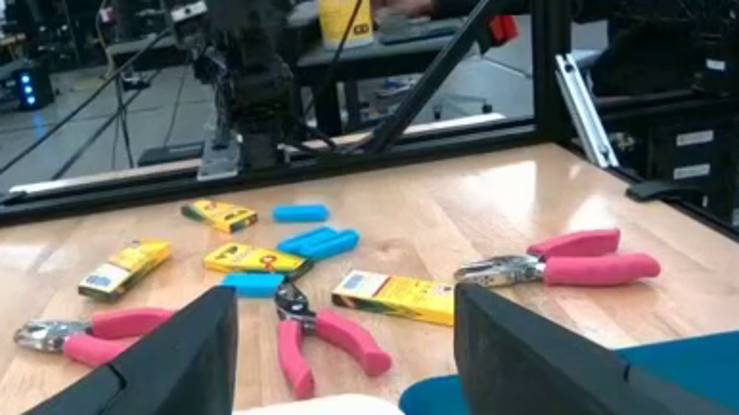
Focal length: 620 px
the table at (450, 230) depth from viewpoint:
582 mm
distance from camera to the point at (445, 224):
593 mm
proximity winner the point at (332, 329) vs the point at (602, 352):
the point at (602, 352)
